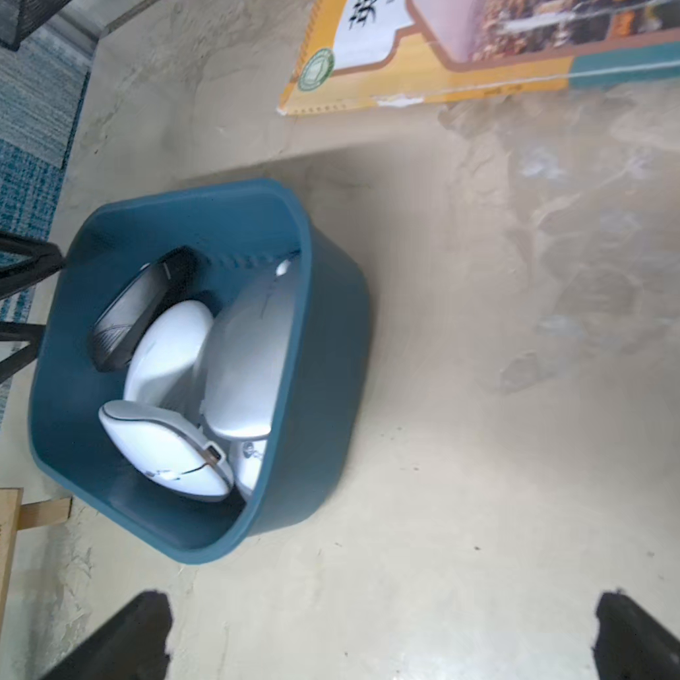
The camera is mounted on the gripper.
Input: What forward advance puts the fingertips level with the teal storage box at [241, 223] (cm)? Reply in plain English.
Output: It's 20.1 centimetres.
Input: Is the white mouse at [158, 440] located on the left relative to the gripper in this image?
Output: yes
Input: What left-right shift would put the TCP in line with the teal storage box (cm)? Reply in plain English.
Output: Roughly 8.3 centimetres left.
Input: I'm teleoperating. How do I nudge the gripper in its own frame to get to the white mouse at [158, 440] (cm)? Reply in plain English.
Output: You'd move 11.3 centimetres left, 4.0 centimetres down and 12.0 centimetres forward.
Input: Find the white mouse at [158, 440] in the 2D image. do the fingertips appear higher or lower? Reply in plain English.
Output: In the 2D image, the fingertips appear lower than the white mouse at [158, 440].
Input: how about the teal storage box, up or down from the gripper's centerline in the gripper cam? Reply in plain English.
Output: Should be up.
